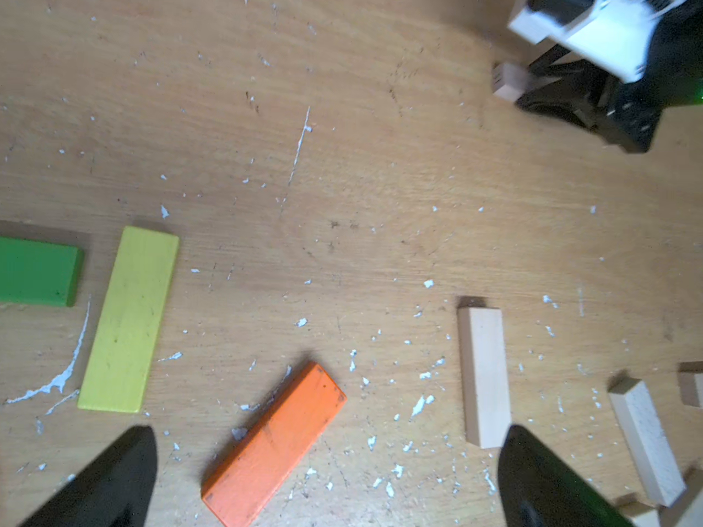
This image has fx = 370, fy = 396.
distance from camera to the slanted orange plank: 20.9 cm
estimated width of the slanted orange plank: 3.4 cm
